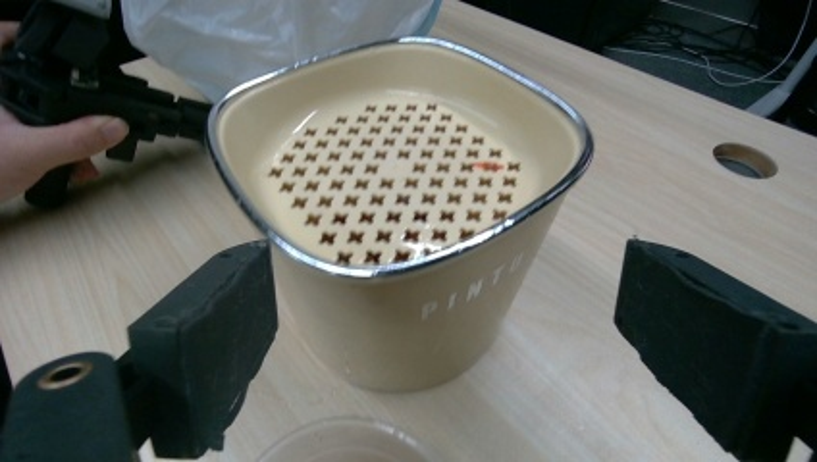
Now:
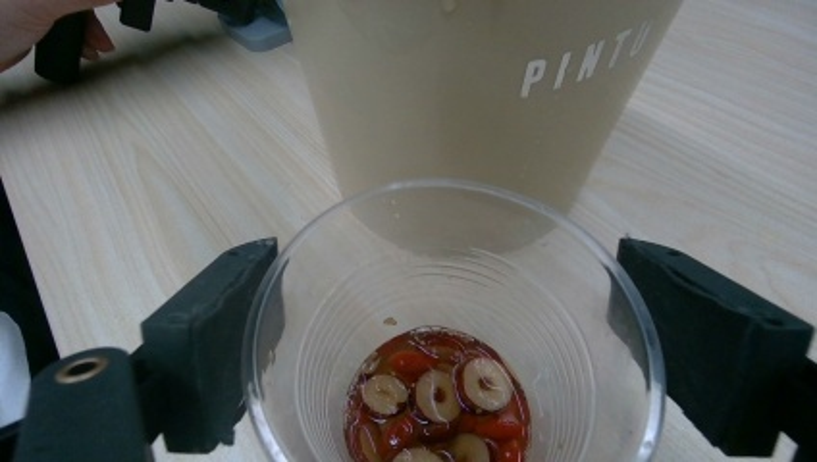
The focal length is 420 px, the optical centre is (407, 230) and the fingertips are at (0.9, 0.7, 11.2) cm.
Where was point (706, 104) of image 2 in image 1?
[614, 231]
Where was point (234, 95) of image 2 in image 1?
[207, 219]
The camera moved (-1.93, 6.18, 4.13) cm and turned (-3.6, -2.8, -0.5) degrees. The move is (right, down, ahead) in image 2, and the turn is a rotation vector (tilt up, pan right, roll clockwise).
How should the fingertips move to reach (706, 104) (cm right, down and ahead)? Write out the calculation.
In image 1: (614, 231)
Lens distortion: small
Without the rotation = (614, 231) rotated by (3.6, 2.8, 0.5) degrees = (641, 206)
Shift in y = 206 - 104 = 102 px
Pixels from centre = 206 - 230 = -24 px
Depth = (focal length * move down - pixels from centre * move ahead) / shift = (420 * 6.18 - (-24) * 4.13) / 102 = (2595.6 - (-99.12)) / 102 = 2694.72 / 102 = 26.4 cm
Right of the camera = (x - centre x) * depth / focal length = (706 - 407) * 26.4 / 420 = 18.8 cm
Down from the camera = (y - centre y) * depth / focal length = (104 - 230) * 26.4 / 420 = -7.9 cm
From the fingertips = (right, down, depth) - fingertips = (18.8, -7.9, 26.4) - (0.9, 0.7, 11.2) = (17.9, -8.6, 15.2) cm
Between the fingers? no
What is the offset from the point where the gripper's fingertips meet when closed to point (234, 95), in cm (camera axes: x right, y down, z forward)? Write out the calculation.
In image 1: (207, 219)
Lens distortion: small
Without the rotation = (207, 219) rotated by (3.6, 2.8, 0.5) degrees = (231, 191)
Shift in y = 191 - 95 = 96 px
Pixels from centre = 191 - 230 = -39 px
Depth = (focal length * move down - pixels from centre * move ahead) / shift = (420 * 6.18 - (-39) * 4.13) / 96 = (2595.6 - (-161.07)) / 96 = 2756.67 / 96 = 28.7 cm
Right of the camera ~ -12.0 cm
Down from the camera ~ -9.4 cm
From the fingertips = (right, down, depth) - fingertips = (-12.0, -9.4, 28.7) - (0.9, 0.7, 11.2) = (-12.9, -10.1, 17.5) cm
Between the fingers? no
